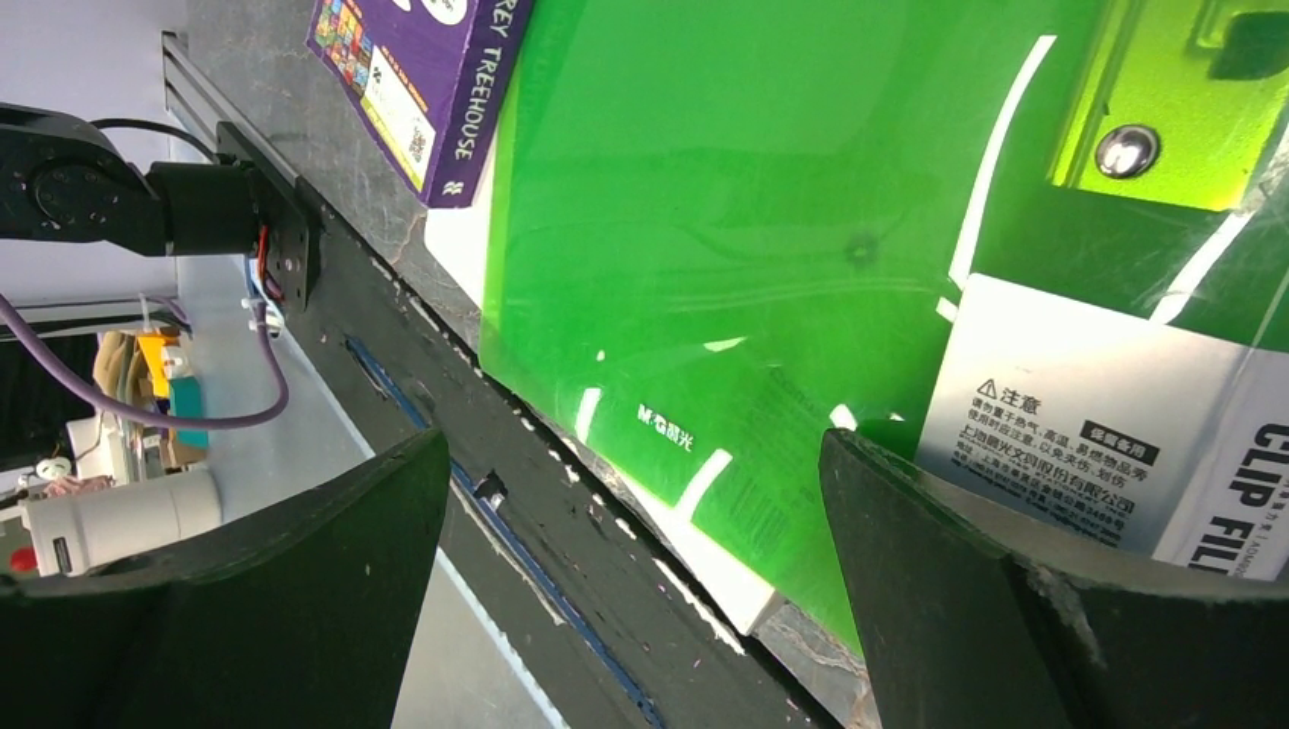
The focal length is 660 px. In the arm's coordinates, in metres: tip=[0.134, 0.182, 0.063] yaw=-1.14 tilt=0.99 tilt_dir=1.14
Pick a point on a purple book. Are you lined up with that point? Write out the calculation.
Purple book: at (418, 53)
Where the gripper would land if it went straight down: (731, 410)
Error right in the picture ~ -0.150 m
Error up in the picture ~ 0.115 m
Picture right, in the arm's axes = (cos(yaw), sin(yaw)) = (cos(-1.14), sin(-1.14)) = (0.418, -0.909)
Picture up, in the arm's axes = (-sin(yaw), cos(yaw)) = (0.909, 0.418)
Move = error right * picture right + error up * picture up = -0.150 * (0.418, -0.909) + 0.115 * (0.909, 0.418) = (0.042, 0.184) m
Target = tip + move = (0.134, 0.182) + (0.042, 0.184) = (0.176, 0.366) m
Length of the move = sqrt(0.042**2 + 0.184**2) = 0.189 m
Lined up (within 0.02 m)? 0.189 >= 0.02, so no
